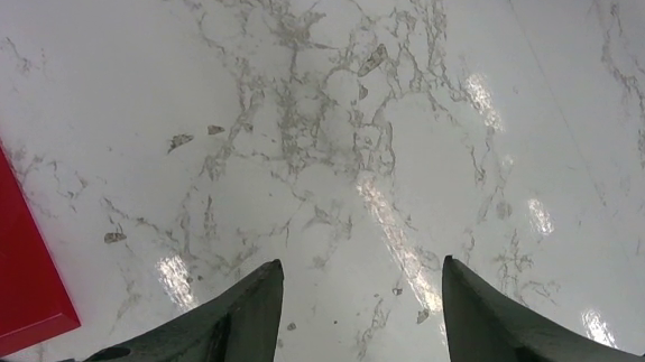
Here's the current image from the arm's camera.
What is the forward (approach-axis) distance from the jaw tips to the red book at (28,271)? Use a full sentence. -> The approach-axis offset between the TCP and the red book at (28,271) is 3.8cm.
Give me the side offset to the red book at (28,271), measured from the fingertips. Use a full sentence. -> Lining my fingers up with the red book at (28,271) takes a sideways move of 16.8cm to the left.
